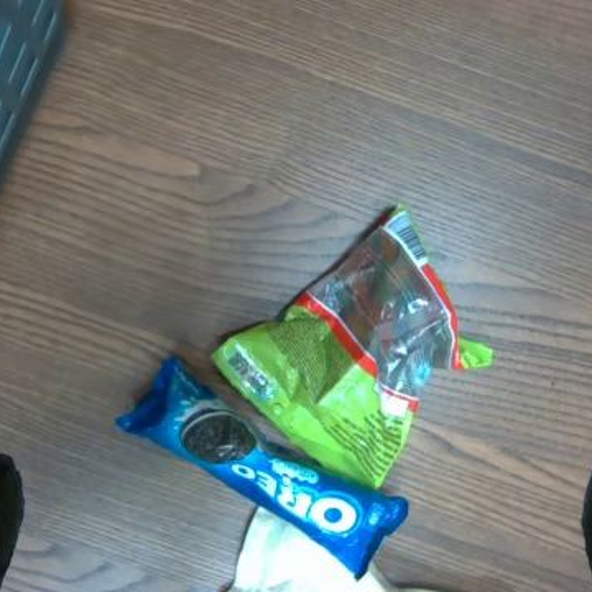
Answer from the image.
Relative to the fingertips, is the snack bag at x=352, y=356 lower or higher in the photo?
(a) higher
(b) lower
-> (a)
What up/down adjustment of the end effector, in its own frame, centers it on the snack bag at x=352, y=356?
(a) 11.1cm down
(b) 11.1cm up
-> (a)
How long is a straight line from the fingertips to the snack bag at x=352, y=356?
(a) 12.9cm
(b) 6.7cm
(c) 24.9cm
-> (c)
